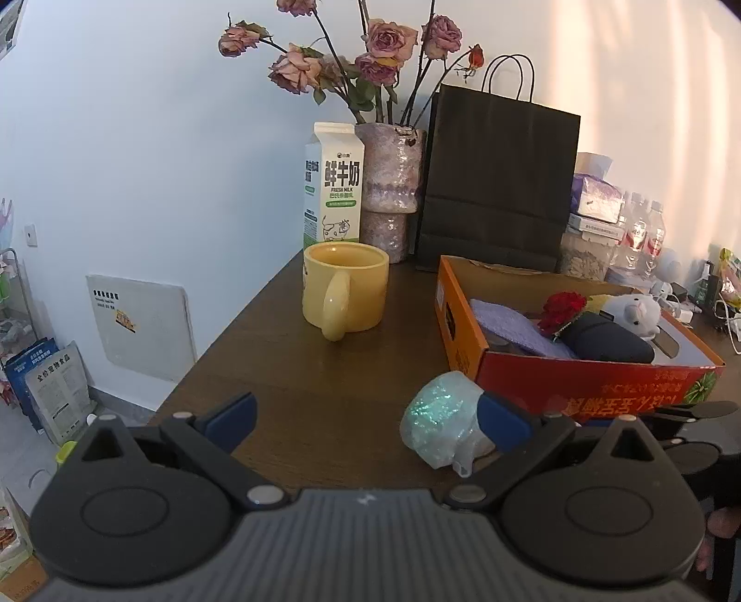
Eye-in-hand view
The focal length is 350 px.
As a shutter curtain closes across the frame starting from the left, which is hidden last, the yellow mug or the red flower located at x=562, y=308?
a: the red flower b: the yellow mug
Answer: a
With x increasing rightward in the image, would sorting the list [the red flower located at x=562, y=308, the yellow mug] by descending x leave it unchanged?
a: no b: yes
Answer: b
